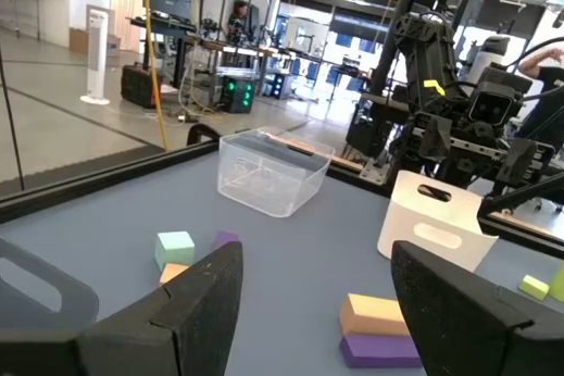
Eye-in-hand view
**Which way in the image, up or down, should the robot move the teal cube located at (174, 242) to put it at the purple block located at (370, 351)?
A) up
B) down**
B

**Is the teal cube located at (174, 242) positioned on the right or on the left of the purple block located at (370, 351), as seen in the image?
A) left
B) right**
A

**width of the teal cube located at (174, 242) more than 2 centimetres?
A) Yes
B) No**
A

